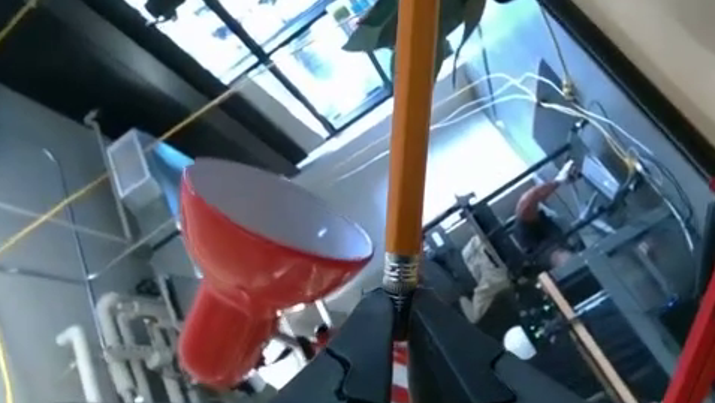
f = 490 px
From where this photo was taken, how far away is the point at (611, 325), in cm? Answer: Roughly 304.5 cm.
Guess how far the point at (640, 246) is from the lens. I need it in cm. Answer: Roughly 321.8 cm.
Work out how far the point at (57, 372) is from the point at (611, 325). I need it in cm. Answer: Roughly 328.0 cm.
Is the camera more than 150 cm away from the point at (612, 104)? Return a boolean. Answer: True
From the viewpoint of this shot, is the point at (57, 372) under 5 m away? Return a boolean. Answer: True
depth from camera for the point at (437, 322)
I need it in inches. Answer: Roughly 3.3 in.
